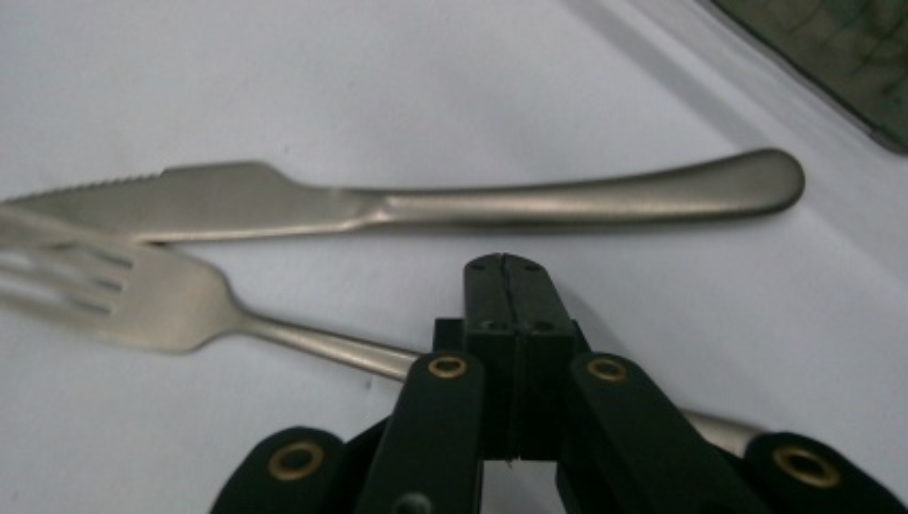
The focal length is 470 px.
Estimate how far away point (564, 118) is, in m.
0.125
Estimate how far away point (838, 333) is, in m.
0.108
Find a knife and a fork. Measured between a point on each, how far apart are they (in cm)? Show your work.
Knife: at (234, 200), depth ≈ 11.7 cm
Fork: at (131, 292), depth ≈ 11.0 cm
Gap in the image plane ≈ 3.1 cm
Depth gap = 11.7 - 11.0 = 0.7 cm
Total distance = √(gap in the image plane² + depth gap²) = √(3.1² + 0.7²) = 3.2 cm
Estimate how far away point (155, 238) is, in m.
0.114
